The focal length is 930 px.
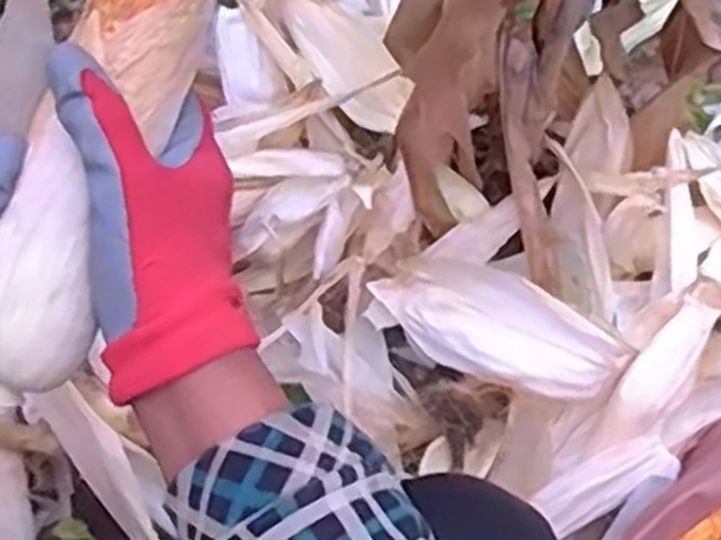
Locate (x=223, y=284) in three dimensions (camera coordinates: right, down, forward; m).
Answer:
(-0.056, 0.006, 0.379)

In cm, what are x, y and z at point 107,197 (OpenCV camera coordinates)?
(-10.1, -2.9, 37.2)

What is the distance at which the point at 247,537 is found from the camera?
0.36 m

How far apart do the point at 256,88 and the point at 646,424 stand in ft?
1.58

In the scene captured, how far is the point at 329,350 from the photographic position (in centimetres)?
86.3

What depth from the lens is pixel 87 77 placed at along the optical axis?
1.215 feet

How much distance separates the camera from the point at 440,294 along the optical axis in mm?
804

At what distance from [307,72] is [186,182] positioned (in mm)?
531

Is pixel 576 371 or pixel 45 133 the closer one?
pixel 45 133

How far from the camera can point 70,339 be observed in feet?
1.31

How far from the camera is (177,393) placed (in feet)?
1.22

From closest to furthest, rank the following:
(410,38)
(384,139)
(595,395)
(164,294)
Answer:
(164,294)
(410,38)
(595,395)
(384,139)

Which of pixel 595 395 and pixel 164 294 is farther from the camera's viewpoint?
pixel 595 395

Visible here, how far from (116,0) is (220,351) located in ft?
0.50

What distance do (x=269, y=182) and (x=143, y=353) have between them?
0.52m

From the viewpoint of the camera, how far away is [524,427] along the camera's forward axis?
823mm

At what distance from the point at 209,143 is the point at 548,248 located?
498mm

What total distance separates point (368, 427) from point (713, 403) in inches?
12.01

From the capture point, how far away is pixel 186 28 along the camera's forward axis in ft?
1.29

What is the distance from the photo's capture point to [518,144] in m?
0.79

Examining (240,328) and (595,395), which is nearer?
(240,328)

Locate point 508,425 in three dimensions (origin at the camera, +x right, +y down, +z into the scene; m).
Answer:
(0.133, 0.140, 0.829)

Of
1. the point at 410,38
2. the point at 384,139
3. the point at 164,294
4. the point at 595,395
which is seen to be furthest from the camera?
the point at 384,139
